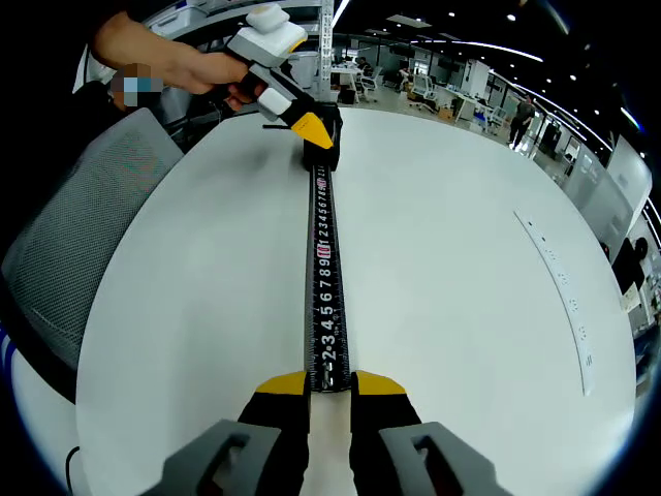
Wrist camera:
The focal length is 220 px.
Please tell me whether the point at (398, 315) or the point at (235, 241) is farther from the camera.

The point at (235, 241).

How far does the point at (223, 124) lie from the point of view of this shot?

~40.3 centimetres.

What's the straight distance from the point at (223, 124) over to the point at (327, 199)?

~42.8 centimetres.

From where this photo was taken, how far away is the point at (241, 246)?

~18.6 centimetres.

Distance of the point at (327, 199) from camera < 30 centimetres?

Yes.

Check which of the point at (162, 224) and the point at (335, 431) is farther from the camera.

The point at (162, 224).

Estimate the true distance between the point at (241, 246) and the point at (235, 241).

~1.0 centimetres.

